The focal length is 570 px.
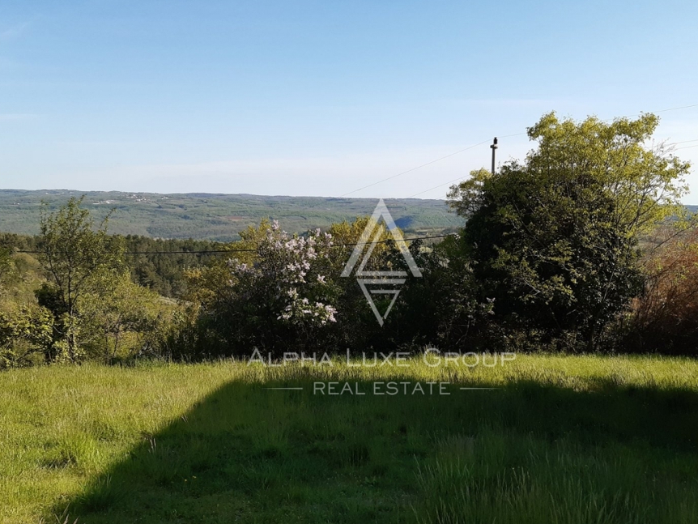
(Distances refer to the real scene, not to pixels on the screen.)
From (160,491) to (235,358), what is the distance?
26.6 ft

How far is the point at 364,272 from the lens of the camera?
50.8 ft

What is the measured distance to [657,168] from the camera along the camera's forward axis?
14363mm

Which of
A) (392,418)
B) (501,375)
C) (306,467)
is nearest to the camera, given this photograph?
(306,467)

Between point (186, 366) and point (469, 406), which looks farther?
point (186, 366)

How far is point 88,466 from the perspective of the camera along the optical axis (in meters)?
5.91

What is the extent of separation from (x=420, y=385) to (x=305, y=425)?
315cm

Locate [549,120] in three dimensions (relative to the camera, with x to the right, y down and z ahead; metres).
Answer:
(5.37, -3.77, 15.12)

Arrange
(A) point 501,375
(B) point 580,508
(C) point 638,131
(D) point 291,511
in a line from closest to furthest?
(B) point 580,508, (D) point 291,511, (A) point 501,375, (C) point 638,131

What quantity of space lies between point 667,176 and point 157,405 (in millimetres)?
13257

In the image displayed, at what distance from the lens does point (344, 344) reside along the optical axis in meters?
15.2

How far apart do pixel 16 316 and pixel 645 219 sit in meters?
16.4

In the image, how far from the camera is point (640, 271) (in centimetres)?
1483

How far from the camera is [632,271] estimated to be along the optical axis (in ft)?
48.4

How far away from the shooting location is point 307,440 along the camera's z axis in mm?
7061

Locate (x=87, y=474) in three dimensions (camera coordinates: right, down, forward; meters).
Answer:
(-2.62, 2.14, 5.74)

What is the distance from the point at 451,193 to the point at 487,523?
14035 millimetres

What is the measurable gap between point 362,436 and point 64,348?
10837 millimetres

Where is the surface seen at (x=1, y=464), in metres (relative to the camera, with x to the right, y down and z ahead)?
(-3.58, 2.10, 5.96)

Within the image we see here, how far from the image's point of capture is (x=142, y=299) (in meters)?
17.9

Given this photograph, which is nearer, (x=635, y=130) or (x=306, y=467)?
(x=306, y=467)

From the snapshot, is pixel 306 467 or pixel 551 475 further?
pixel 306 467

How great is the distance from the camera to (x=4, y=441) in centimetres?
663
